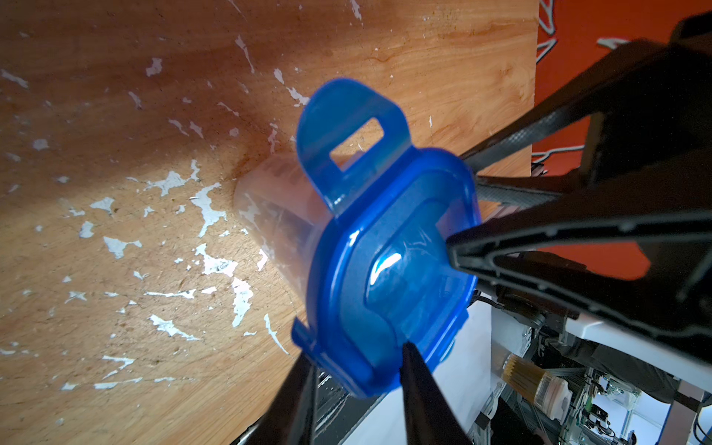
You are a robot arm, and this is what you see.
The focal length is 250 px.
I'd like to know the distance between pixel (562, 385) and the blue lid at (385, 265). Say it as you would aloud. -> Seventy-seven centimetres
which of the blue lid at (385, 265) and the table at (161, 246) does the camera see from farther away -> The table
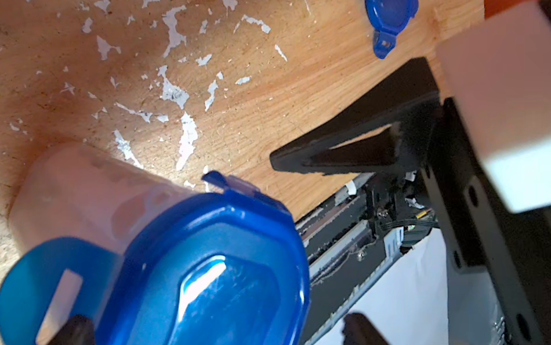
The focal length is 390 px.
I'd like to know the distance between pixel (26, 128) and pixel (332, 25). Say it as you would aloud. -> Twenty-eight centimetres
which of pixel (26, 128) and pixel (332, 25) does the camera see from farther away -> Pixel (332, 25)
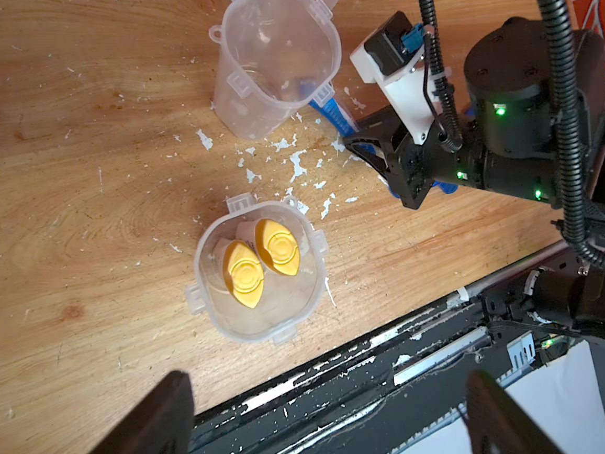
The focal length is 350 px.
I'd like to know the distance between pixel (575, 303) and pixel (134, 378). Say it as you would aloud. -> Forty-eight centimetres
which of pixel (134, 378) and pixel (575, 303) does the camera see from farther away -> Pixel (575, 303)
